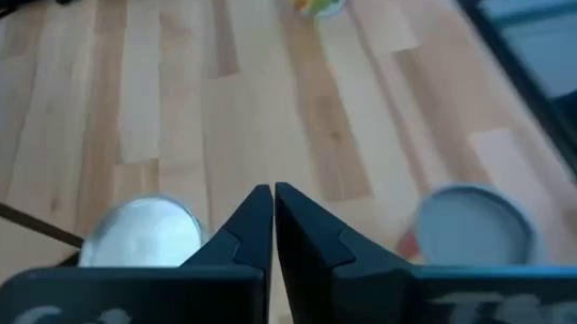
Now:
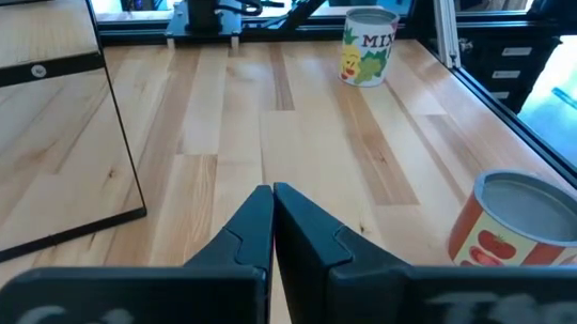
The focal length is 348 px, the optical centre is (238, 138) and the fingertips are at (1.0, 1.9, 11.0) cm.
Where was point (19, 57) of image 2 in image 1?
out of view
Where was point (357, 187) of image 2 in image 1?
[307, 182]
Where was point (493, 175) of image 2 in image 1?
[448, 189]
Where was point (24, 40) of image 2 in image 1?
out of view
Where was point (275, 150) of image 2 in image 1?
[219, 140]
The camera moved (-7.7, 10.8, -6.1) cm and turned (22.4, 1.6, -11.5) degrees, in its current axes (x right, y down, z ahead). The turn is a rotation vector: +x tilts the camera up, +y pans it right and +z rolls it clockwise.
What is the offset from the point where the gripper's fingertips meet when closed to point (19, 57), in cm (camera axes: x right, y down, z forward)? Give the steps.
Match in image 1: out of view, so can't triangulate
Depth by eye ≈ 19.9 cm
Right of the camera ≈ -12.7 cm
Down from the camera ≈ -4.7 cm
Offset = (right, down, depth) − fingertips = (-12.7, -4.7, 19.9) − (1.0, 1.9, 11.0) = (-13.7, -6.6, 8.9) cm
If I closed now, would that point be between the fingertips? no
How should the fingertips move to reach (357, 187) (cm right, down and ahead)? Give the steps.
Match in image 1: (307, 182)
Lens distortion: small
Corrected for the turn = (307, 182) rotated by (-22.4, -1.6, 11.5) degrees = (280, 349)
Parallax in y = 349 − 187 = 162 px
Pixels from centre = 349 − 138 = 211 px
Depth = (focal length × move down − pixels from centre × move ahead) / parallax = (348 × 10.8 − 211 × (-6.1)) / 162 = (3758.4 − (-1287.1)) / 162 = 5045.5 / 162 = 31.1 cm
Right of the camera = (x − centre x) × depth / focal length = (357 − 238) × 31.1 / 348 = 10.6 cm
Down from the camera = (y − centre y) × depth / focal length = (187 − 138) × 31.1 / 348 = 4.4 cm
Offset = (right, down, depth) − fingertips = (10.6, 4.4, 31.1) − (1.0, 1.9, 11.0) = (9.6, 2.5, 20.1) cm
If I closed now, would that point be between the fingertips? no
